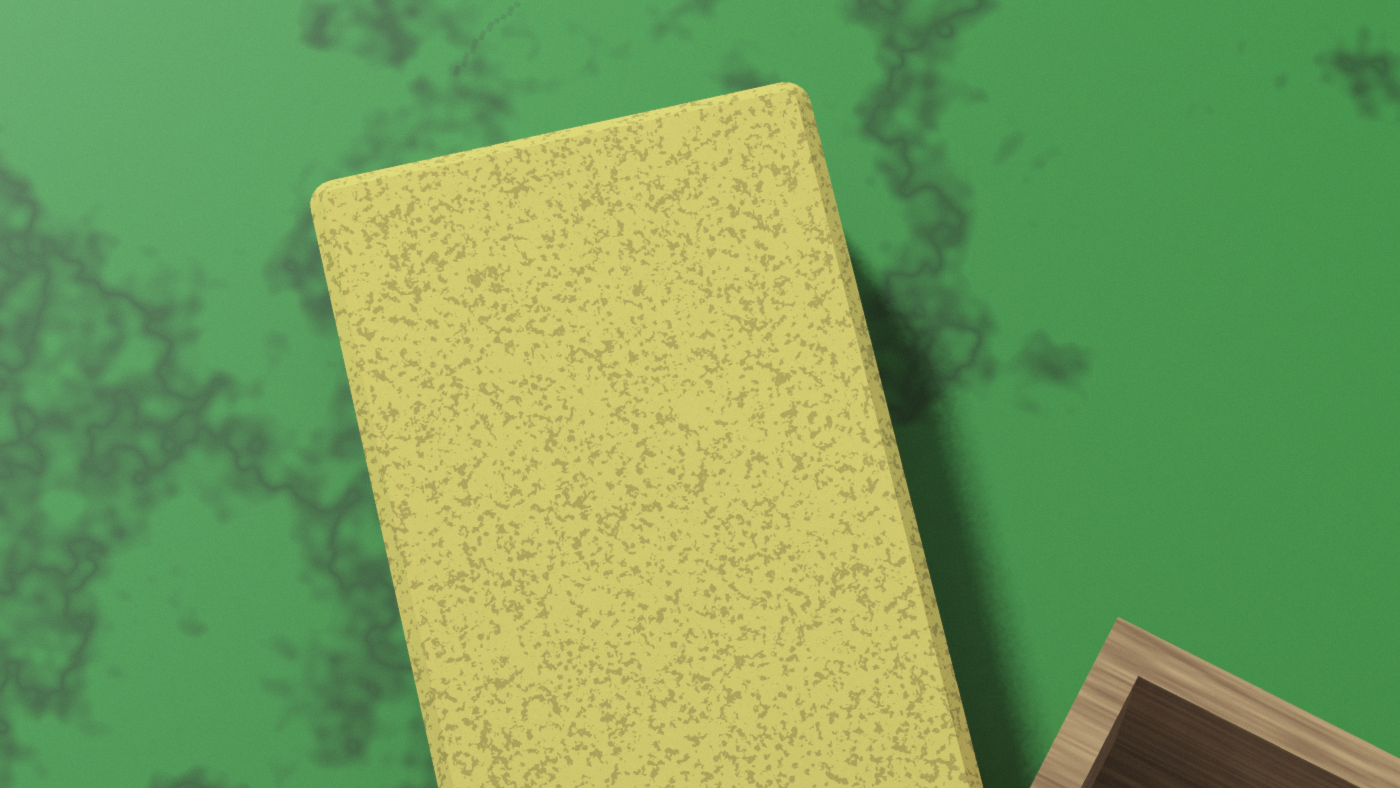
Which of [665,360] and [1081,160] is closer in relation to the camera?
[665,360]

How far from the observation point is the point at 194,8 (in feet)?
2.448

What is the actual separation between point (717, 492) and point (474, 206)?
5.2cm

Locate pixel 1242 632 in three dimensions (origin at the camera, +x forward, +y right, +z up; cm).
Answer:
(72.0, 7.6, -3.4)

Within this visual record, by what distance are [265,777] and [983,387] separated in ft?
0.380

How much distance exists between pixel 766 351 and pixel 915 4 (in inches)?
3.11

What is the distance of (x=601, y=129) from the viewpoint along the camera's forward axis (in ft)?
2.296

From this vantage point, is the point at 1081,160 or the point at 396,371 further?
the point at 1081,160

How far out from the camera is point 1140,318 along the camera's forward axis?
0.733 meters

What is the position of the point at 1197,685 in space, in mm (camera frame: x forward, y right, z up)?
(673, 65, -38)

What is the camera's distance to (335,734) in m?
0.716

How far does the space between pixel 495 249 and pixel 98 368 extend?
0.230 ft

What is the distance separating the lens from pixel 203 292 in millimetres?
734

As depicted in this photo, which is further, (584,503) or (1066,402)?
(1066,402)

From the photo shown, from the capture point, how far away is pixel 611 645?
679mm

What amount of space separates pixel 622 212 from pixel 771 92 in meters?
0.027

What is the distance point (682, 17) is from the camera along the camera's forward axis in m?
0.746

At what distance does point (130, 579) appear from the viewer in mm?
722

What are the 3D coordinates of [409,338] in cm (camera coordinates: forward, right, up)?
(69.1, -3.9, 0.7)

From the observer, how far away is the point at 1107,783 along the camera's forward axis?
27.97 inches

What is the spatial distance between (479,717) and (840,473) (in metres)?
0.058
